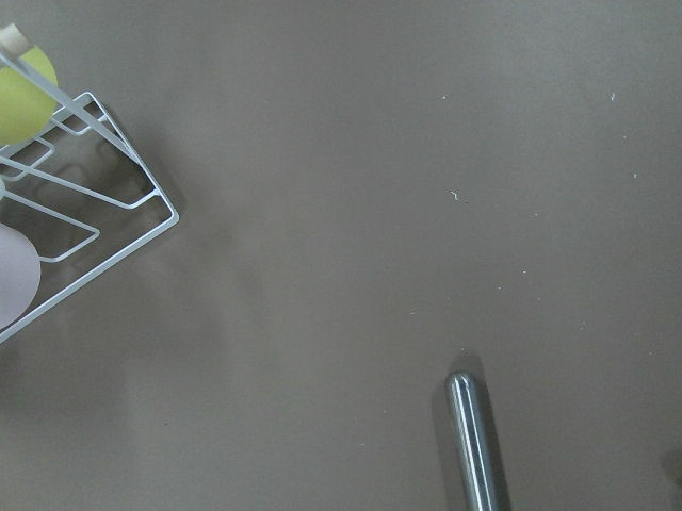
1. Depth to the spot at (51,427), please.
Approximately 38.8 cm.
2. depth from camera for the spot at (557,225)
Approximately 41.2 cm.
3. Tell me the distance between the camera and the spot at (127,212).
Approximately 40.9 cm.
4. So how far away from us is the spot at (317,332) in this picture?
Approximately 40.0 cm.
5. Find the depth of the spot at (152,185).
Approximately 41.2 cm.
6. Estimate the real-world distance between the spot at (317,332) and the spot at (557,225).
Approximately 21.8 cm.
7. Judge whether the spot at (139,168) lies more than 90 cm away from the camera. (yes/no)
No.
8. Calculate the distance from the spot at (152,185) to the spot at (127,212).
Approximately 3.0 cm.
